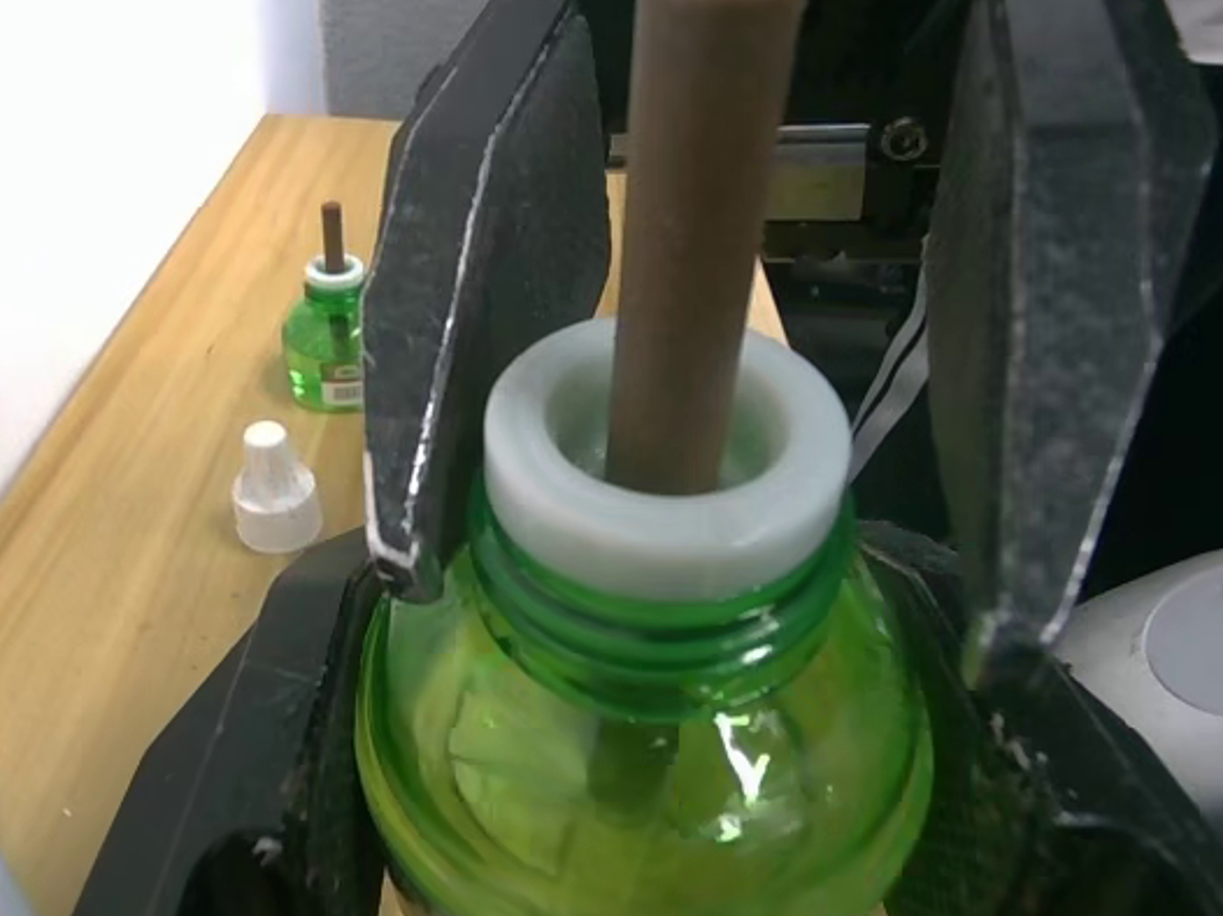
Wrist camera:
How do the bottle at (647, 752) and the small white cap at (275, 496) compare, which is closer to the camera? The bottle
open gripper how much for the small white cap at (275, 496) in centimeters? 2.4 centimetres
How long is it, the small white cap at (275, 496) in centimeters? 4.1 centimetres
